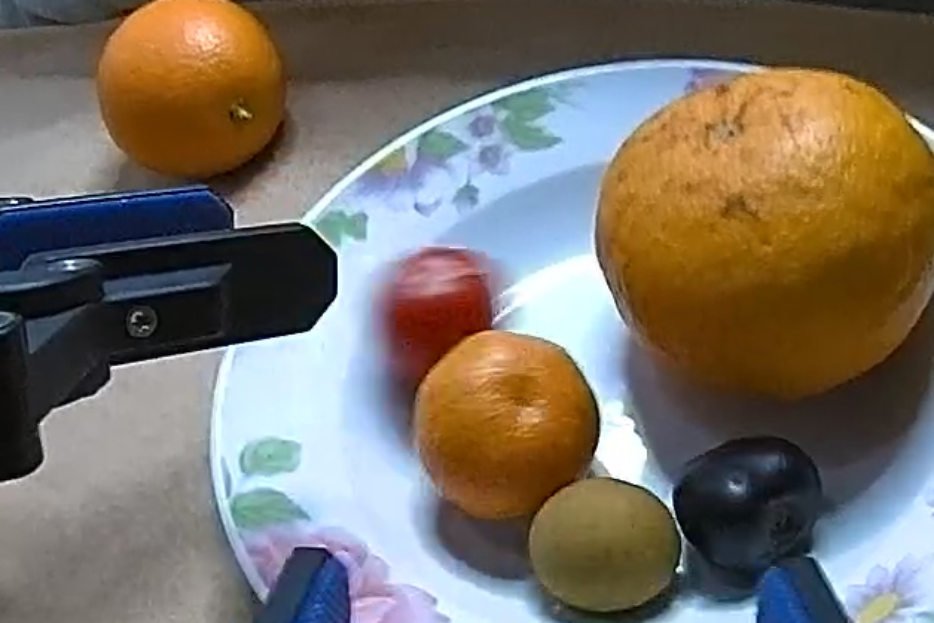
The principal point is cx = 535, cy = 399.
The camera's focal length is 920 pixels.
(1) Locate the mandarin in 3D relative to the camera. Output x, y, z in centimeters, where the axes are x right, y down, z forward.
Solution: (-0.7, 1.5, 17.4)
(2) In the camera's frame, with x right, y down, z forward, what is the (x, y, z) position of the dark plum in centimeters?
Solution: (3.7, 2.8, 16.1)
